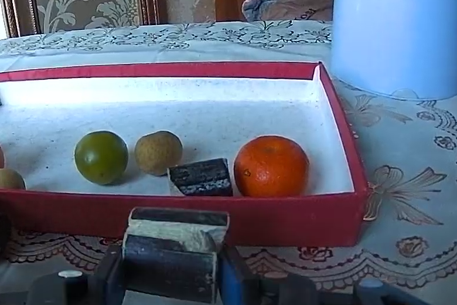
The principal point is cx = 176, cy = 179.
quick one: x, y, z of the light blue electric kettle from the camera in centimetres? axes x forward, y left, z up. (34.2, -21.3, 11.4)
